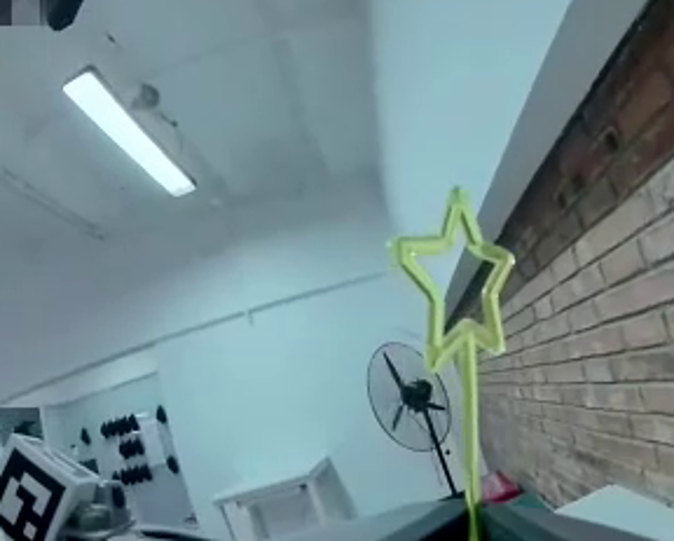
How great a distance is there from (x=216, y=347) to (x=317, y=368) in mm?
955

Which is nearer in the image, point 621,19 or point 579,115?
point 621,19

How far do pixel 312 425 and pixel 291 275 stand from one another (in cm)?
130.2

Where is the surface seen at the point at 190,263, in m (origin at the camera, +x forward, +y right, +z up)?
(3.567, -1.398, 0.088)

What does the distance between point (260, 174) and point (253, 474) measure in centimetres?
250.3

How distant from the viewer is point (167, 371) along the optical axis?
10.863 feet

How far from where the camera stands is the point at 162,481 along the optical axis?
14.852 feet

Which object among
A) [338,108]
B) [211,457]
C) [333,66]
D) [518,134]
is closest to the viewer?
[518,134]

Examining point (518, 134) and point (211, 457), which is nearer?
point (518, 134)

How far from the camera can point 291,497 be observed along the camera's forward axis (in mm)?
2711

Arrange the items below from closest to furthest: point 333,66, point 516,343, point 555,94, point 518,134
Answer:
point 555,94 → point 518,134 → point 516,343 → point 333,66

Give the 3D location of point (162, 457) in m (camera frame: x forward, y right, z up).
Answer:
(4.610, -2.555, -2.391)

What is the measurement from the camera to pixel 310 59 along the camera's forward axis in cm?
215.0

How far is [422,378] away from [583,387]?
1738 mm

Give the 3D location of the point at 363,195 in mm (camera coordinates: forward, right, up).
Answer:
(3398, 232, 701)

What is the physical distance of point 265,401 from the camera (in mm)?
3006

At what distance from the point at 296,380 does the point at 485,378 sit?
5.862 feet

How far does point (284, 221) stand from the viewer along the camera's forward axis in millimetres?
3473

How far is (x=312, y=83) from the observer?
7.694 feet

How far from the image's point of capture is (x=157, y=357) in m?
3.375

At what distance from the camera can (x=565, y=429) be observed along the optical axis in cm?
75.3

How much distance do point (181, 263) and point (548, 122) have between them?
3.617 m

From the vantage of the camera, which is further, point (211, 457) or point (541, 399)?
point (211, 457)
